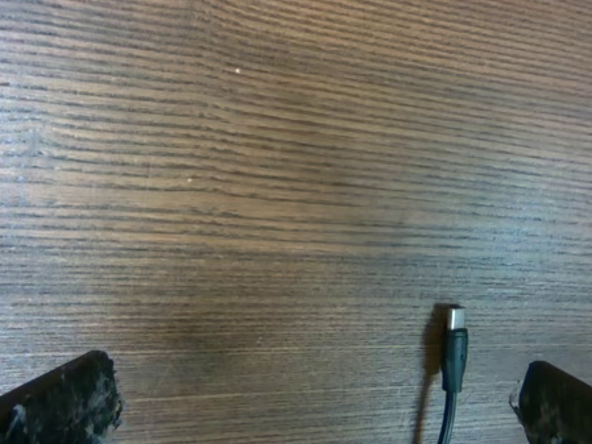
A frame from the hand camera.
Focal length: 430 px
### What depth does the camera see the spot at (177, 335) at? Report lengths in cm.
around 12.6 cm

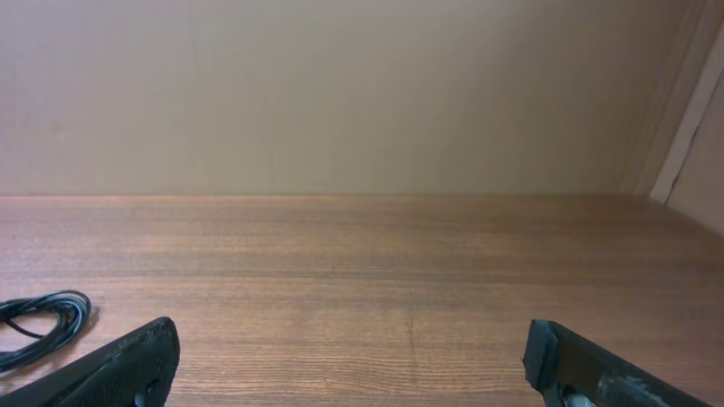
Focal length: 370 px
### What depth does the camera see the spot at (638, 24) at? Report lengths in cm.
around 52.7 cm

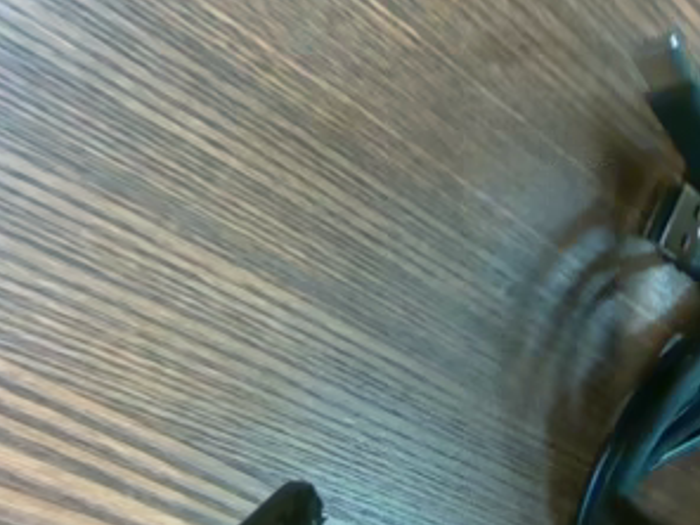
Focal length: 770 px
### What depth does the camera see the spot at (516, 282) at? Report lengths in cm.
around 14.6 cm

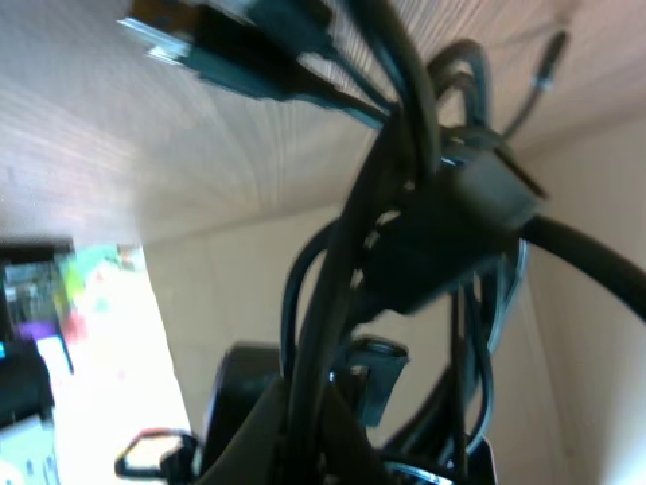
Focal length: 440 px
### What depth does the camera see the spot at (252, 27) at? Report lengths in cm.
around 10.5 cm

